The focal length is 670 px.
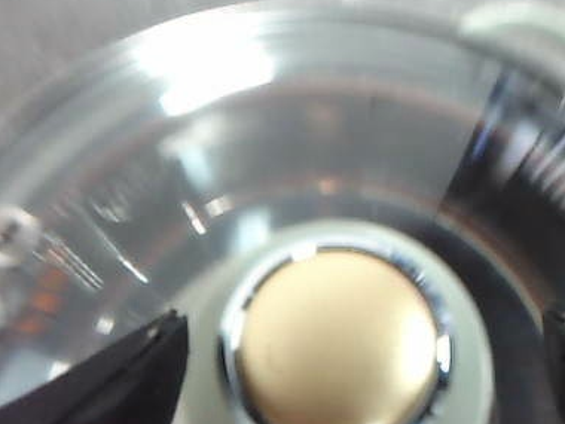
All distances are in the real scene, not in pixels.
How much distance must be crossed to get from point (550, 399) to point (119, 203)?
181 millimetres

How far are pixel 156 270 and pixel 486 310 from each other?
0.450 feet

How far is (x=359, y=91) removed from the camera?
0.229 m

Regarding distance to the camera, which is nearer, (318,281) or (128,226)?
(318,281)

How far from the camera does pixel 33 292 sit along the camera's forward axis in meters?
0.217

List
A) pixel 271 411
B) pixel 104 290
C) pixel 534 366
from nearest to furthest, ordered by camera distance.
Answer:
1. pixel 271 411
2. pixel 104 290
3. pixel 534 366

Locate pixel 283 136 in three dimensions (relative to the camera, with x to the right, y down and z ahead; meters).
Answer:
(0.000, -0.027, 0.240)

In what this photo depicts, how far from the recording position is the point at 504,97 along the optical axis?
0.729 feet

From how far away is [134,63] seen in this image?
0.736ft

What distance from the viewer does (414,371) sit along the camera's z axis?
0.433 feet

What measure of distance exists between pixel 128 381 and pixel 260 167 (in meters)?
0.146

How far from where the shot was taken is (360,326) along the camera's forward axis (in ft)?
0.447

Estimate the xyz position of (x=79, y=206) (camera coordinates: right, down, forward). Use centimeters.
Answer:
(-6.2, -0.2, 21.8)

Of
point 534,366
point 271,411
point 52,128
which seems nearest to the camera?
point 271,411

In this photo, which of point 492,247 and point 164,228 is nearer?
point 164,228

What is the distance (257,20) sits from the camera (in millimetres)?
230

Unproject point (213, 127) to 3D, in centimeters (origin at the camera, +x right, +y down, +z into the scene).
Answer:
(-2.3, -2.8, 22.9)

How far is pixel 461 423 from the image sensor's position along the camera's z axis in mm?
147

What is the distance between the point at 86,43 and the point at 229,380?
305 millimetres

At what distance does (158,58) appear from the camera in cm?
22.4

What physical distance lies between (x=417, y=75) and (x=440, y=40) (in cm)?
1.4

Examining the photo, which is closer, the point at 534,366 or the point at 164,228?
the point at 164,228
